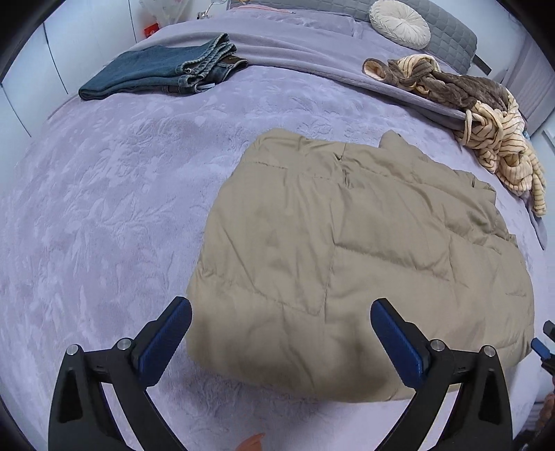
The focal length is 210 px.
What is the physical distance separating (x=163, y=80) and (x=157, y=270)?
351 millimetres

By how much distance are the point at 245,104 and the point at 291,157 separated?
165 millimetres

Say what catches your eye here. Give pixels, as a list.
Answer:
- grey quilted headboard (447, 31)

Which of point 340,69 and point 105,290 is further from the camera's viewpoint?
point 340,69

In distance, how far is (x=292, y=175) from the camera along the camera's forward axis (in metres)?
0.200

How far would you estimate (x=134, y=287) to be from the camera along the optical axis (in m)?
0.176

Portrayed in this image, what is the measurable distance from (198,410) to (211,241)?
165mm

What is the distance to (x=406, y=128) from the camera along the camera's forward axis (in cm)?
34.8

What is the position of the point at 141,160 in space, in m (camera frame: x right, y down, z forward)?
(-0.179, -0.100, 0.225)

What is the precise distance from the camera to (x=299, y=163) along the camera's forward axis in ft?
0.682

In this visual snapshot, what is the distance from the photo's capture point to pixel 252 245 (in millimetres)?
178

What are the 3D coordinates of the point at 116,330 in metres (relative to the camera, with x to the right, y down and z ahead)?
(-0.168, 0.096, 0.158)

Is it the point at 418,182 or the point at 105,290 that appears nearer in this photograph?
the point at 105,290

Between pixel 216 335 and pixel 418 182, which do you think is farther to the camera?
pixel 418 182

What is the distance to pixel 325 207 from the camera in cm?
18.3

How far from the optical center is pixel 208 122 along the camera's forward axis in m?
0.256

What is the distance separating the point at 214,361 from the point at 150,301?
89mm

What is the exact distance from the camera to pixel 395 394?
121 millimetres
